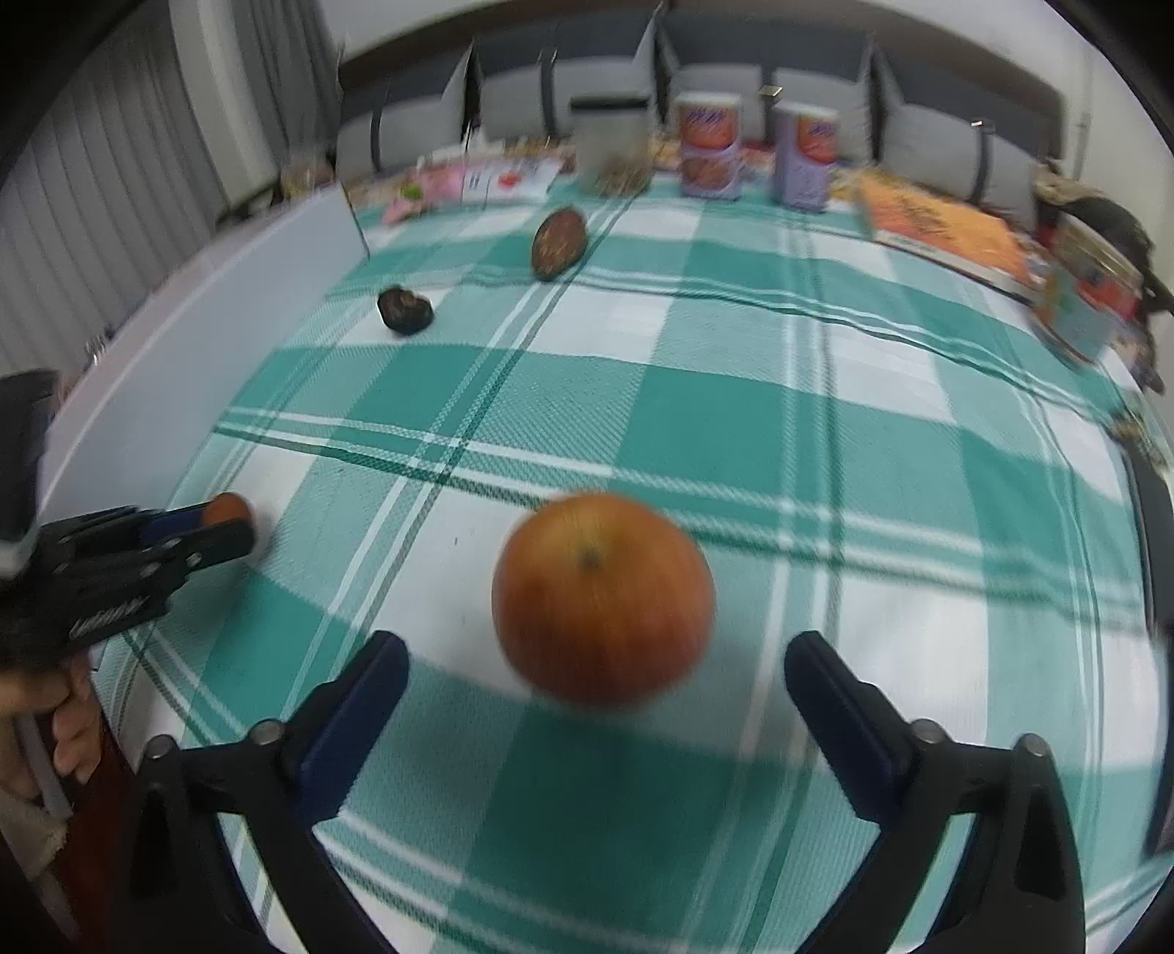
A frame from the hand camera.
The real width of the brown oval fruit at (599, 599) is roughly 2.4 in.
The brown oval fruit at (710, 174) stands 1.8 in high.
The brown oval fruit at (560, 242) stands 1.4 in high.
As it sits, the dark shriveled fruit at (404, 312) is 1.2 in tall.
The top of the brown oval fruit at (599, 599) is 2.2 in above the table.
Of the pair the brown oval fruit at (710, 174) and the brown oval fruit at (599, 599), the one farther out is the brown oval fruit at (710, 174).
